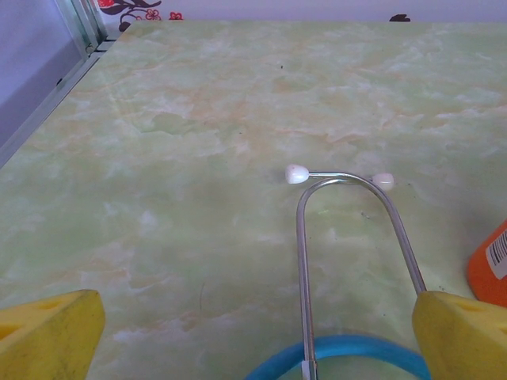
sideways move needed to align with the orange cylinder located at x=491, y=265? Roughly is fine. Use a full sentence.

The lateral shift required before the jaws line up with the orange cylinder located at x=491, y=265 is 11 cm to the right.

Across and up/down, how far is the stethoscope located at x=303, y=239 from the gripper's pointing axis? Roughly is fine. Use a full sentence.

The gripper should go 3 cm to the right and 4 cm down.

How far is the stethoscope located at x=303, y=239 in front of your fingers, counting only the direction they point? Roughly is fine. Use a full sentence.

The approach depth from the fingertips to the stethoscope located at x=303, y=239 is about 8 cm.

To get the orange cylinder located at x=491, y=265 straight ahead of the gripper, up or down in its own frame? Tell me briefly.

It's down in the gripper's frame.

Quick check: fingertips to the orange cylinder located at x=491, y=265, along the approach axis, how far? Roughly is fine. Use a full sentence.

The orange cylinder located at x=491, y=265 lies ahead of the gripper tips, along the gripper axis, by 4 cm.

